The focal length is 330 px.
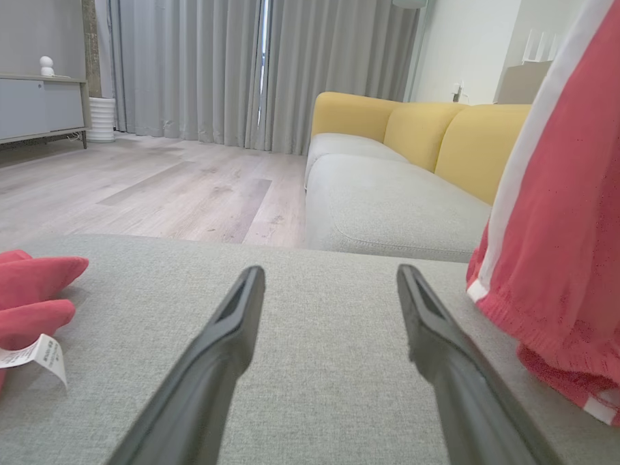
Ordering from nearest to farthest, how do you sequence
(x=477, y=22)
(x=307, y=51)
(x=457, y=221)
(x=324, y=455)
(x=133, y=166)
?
(x=324, y=455) < (x=457, y=221) < (x=477, y=22) < (x=133, y=166) < (x=307, y=51)

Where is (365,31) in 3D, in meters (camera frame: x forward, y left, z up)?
(3.317, -0.553, 1.978)

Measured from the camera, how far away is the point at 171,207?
5.477 feet

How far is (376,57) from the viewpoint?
3397mm

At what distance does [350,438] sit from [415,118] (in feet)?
7.019

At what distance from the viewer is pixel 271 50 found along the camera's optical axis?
11.115 feet

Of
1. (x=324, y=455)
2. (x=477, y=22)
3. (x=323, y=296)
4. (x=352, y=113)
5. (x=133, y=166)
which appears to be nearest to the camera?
(x=324, y=455)

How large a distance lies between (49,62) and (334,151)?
221.6 cm

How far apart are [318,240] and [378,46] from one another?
10.744 ft

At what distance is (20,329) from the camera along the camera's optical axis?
0.719ft

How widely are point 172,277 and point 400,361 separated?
248 millimetres

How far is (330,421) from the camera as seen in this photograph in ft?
0.692

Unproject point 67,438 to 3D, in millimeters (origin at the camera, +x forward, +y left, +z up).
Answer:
(188, 140, -119)

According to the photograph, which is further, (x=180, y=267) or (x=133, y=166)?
(x=133, y=166)

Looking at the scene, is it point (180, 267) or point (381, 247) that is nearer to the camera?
point (180, 267)

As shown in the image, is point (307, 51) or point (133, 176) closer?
point (133, 176)

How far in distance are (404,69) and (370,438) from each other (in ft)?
12.529

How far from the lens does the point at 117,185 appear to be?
1918 millimetres

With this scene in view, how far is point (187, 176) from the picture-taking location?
2246 millimetres

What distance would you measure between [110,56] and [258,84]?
57.45 inches

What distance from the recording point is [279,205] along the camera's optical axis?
1889 mm

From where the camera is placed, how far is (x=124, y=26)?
10.849 ft

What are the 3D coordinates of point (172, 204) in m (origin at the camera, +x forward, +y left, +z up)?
(1.707, 0.684, 0.136)
